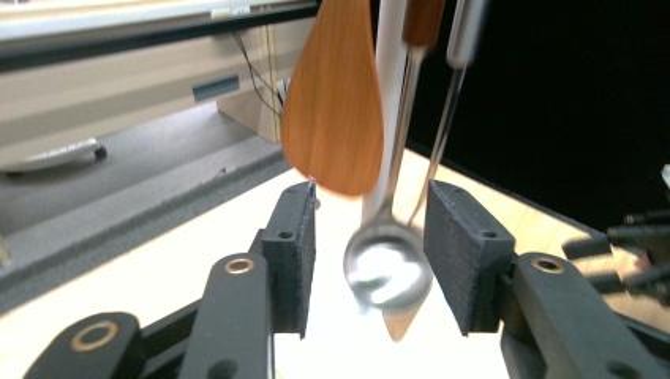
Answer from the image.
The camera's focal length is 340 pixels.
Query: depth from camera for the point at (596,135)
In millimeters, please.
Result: ~1060 mm
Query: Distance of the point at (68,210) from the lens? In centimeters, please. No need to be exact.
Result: ~136 cm
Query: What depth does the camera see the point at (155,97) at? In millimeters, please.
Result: ~1277 mm
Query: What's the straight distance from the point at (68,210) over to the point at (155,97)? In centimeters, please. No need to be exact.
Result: ~59 cm
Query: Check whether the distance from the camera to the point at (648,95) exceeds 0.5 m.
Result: Yes
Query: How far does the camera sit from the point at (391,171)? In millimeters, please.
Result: ~244 mm
